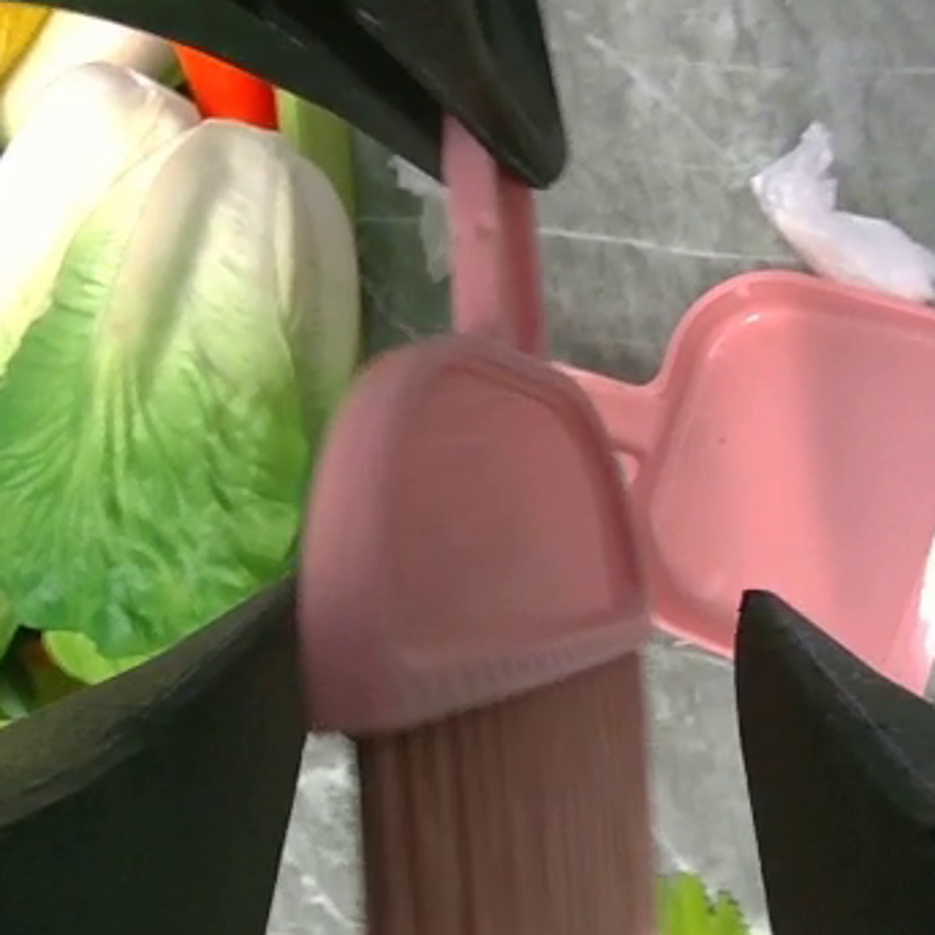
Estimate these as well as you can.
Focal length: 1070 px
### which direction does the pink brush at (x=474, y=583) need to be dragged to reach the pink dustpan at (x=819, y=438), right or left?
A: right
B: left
A

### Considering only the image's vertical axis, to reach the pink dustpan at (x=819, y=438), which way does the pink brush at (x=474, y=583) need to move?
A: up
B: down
A

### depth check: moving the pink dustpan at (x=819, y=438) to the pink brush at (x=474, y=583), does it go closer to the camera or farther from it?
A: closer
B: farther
A

